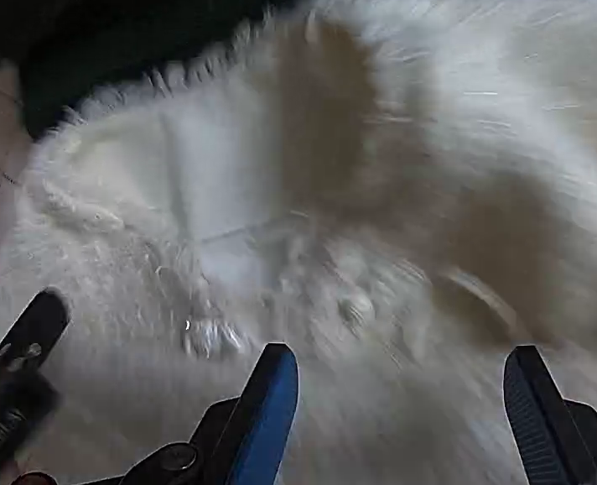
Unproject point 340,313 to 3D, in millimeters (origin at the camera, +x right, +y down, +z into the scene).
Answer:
(14, 24, 175)

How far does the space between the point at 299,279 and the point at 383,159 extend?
53 mm

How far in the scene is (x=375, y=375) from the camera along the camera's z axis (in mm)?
166

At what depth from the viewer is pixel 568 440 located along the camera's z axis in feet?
0.241

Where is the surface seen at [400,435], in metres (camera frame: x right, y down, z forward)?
(0.031, 0.063, 0.156)

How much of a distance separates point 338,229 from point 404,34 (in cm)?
6.9

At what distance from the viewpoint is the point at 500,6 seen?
141 mm

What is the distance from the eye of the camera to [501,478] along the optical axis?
0.135 m

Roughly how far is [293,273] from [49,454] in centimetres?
19.0

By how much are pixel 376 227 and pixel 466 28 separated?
0.071 meters

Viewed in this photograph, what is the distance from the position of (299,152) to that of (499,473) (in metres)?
0.125

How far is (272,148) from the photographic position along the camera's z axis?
0.602 ft

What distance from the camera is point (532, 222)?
136 mm

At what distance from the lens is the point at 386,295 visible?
166 mm

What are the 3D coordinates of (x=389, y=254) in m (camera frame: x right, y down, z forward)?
(0.030, 0.004, 0.166)

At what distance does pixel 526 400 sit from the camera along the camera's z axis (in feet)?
0.303

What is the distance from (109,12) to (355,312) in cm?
13.9

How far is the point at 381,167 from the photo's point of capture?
0.529 ft
